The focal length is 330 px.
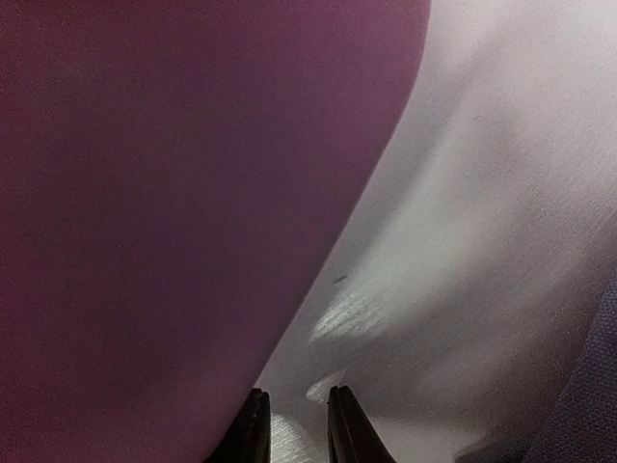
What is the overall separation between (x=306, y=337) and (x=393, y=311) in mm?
29

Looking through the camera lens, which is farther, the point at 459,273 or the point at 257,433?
the point at 459,273

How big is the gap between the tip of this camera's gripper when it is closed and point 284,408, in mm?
12

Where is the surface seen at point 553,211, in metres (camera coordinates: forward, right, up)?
(0.082, 0.078, 0.006)

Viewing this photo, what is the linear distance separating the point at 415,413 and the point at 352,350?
2.9 centimetres

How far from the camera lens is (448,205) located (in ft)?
0.302

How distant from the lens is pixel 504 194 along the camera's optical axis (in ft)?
0.285

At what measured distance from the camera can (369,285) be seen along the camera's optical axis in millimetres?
97

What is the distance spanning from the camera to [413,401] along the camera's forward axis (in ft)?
0.296

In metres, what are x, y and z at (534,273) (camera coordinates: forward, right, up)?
(0.083, 0.070, -0.012)

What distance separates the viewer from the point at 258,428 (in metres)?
0.071

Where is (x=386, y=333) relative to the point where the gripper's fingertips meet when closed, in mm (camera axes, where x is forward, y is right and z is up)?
(1, 23, 21)

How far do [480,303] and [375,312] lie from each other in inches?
1.27

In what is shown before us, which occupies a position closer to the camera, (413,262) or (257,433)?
(257,433)

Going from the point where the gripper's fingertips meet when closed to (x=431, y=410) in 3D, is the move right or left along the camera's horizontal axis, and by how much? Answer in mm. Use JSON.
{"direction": "right", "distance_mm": 38}

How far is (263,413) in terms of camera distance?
0.258 feet

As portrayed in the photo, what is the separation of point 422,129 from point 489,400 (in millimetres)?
88

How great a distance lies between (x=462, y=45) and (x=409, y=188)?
0.056 metres

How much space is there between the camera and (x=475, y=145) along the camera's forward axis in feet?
0.296

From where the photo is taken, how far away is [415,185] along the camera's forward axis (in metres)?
0.095

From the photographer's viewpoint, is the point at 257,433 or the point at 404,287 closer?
the point at 257,433

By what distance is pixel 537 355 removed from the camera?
8.0 cm

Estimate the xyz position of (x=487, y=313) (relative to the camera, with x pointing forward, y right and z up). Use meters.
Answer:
(0.086, 0.055, -0.024)

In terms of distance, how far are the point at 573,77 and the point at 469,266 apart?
0.079m
